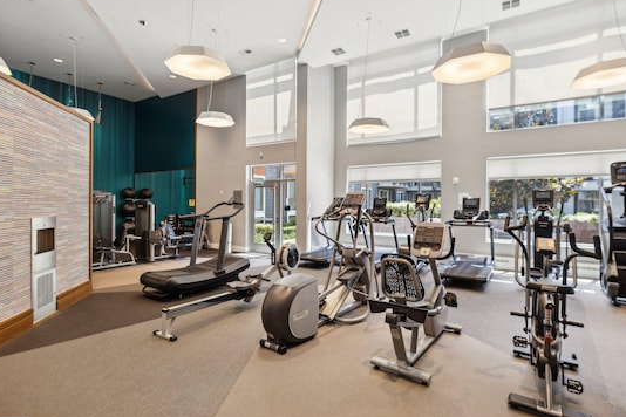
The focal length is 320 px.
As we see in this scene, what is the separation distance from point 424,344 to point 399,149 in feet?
20.1

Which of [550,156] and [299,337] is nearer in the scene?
[299,337]

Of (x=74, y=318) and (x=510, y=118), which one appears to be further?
(x=510, y=118)

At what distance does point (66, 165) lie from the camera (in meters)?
4.56

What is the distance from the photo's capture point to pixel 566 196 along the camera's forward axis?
6.60 metres

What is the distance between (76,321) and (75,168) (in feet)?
7.34

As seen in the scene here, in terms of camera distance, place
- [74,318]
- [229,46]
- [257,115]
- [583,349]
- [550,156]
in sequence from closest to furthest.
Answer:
[583,349] → [74,318] → [550,156] → [229,46] → [257,115]

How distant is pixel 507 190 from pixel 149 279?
24.3ft

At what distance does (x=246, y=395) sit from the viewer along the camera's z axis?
96.7 inches

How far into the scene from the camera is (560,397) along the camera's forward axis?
2363mm

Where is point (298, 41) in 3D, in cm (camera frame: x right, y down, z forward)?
(-35, -416, 772)

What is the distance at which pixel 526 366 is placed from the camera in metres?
2.82

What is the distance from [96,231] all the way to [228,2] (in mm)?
6871

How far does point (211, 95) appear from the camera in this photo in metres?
10.3

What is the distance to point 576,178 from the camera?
21.3 ft

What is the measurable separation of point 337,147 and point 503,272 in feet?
17.4

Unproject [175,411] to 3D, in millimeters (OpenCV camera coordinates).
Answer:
(-948, 1400, 2289)

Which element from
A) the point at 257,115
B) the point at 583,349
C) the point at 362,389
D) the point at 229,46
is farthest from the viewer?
the point at 257,115

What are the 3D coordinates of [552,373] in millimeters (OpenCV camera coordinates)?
(1671, 1140, 2218)

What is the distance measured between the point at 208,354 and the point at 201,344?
0.25 meters

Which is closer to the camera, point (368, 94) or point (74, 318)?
point (74, 318)

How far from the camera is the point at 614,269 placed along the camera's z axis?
14.2 feet

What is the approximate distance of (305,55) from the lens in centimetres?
799
